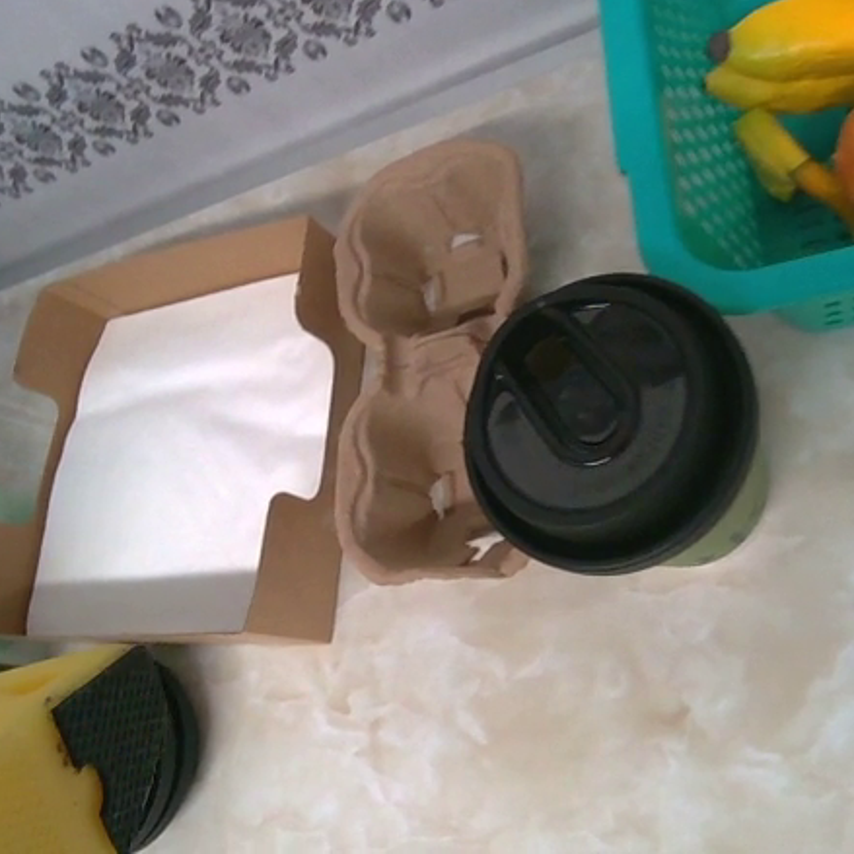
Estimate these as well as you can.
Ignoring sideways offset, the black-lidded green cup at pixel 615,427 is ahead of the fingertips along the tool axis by 0.111 m.
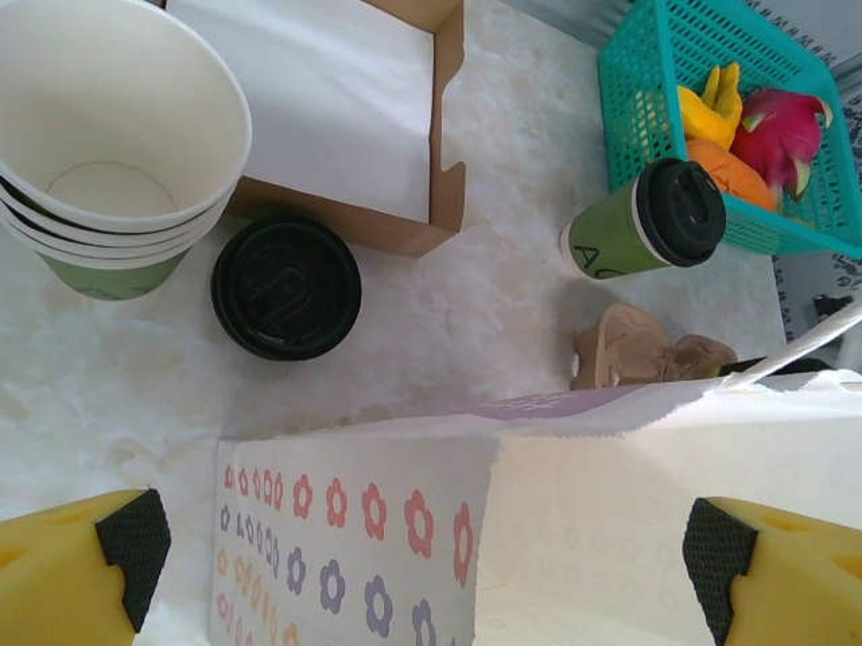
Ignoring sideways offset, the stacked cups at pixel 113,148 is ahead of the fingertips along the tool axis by 0.199 m.
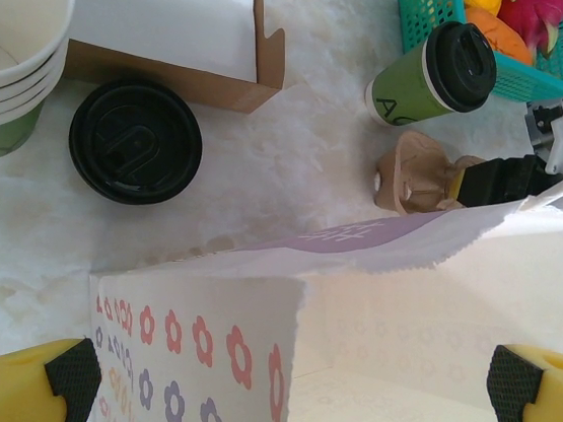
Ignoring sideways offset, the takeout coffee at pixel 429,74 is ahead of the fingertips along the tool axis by 0.325 m.
